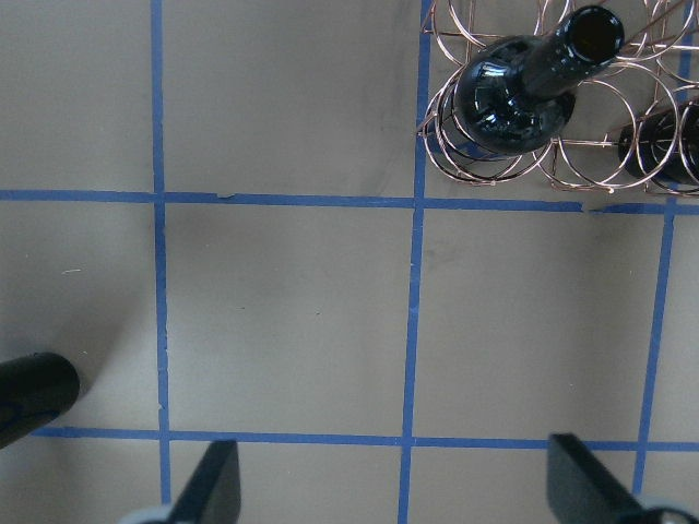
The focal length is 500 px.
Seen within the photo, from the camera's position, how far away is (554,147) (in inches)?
18.28

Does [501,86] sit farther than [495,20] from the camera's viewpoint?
No

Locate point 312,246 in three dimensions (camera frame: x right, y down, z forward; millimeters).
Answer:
(-41, -12, 480)

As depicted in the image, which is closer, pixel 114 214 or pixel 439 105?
pixel 439 105

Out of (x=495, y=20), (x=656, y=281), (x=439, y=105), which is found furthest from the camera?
(x=656, y=281)

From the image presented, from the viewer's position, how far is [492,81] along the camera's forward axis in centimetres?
28.9

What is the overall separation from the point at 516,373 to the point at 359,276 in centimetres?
18.2

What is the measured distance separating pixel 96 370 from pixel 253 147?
10.65 inches

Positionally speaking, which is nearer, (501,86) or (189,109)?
(501,86)

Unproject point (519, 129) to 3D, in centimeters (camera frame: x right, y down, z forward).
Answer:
(9.6, -7.6, 29.5)

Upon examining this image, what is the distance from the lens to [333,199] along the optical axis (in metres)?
0.474

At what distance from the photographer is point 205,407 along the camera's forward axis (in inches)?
19.83

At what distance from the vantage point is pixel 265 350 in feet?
1.624

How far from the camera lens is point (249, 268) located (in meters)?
0.483

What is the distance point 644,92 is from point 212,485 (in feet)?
1.624

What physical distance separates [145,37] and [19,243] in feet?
0.754

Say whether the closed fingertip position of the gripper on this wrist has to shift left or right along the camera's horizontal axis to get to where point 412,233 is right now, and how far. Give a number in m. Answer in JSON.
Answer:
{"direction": "right", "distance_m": 0.042}

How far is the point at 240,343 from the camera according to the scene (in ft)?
1.621

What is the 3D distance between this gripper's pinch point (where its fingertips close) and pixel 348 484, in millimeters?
395

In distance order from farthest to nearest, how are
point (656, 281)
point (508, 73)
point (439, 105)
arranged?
1. point (656, 281)
2. point (439, 105)
3. point (508, 73)

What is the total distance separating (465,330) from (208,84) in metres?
0.334

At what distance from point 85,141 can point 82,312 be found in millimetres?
164

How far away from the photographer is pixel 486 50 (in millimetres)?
303

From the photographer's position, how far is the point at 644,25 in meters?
0.452

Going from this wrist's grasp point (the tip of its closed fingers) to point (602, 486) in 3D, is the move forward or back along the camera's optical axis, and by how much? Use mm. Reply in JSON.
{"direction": "back", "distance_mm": 45}

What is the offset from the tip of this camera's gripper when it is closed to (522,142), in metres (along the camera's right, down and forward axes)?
(0.089, -0.130, 0.143)

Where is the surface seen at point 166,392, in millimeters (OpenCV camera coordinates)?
(-188, 133, 502)
